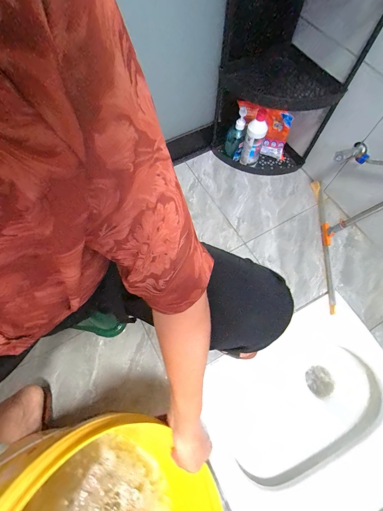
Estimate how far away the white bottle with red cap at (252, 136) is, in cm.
80.0
